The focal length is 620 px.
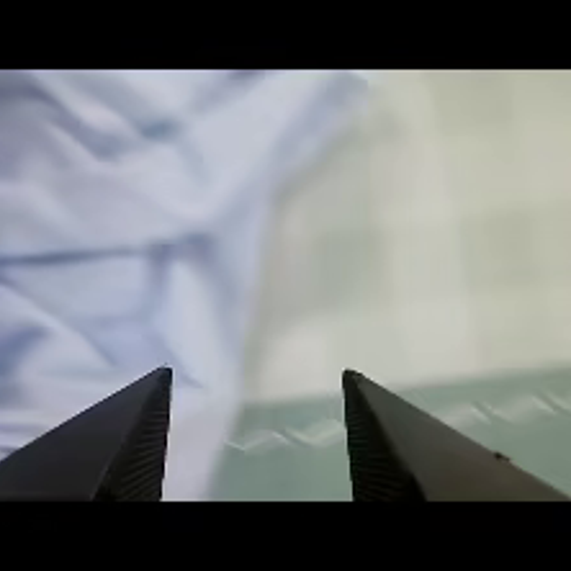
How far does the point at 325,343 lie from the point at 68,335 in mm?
135

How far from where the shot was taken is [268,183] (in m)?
0.324

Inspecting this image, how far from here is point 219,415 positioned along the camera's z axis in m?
0.324

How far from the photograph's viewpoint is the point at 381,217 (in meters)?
0.329

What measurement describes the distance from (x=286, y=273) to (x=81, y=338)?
0.113m

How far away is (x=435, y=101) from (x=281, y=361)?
15.9cm

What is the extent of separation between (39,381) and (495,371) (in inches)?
9.48

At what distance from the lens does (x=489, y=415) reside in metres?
0.332

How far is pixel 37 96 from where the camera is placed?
0.314 metres

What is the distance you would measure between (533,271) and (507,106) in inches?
3.46

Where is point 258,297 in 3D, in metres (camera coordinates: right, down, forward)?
(-0.014, 0.006, 0.325)

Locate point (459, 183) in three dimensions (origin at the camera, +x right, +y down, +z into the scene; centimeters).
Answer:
(9.2, -5.4, 33.0)

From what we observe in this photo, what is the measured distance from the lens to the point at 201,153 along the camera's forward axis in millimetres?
320

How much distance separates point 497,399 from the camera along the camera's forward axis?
332mm

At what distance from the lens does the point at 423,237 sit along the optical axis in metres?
0.330

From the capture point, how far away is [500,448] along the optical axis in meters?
0.332

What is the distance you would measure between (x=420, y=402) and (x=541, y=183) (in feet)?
0.434

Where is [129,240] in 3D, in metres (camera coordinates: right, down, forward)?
(-0.081, -0.024, 0.321)
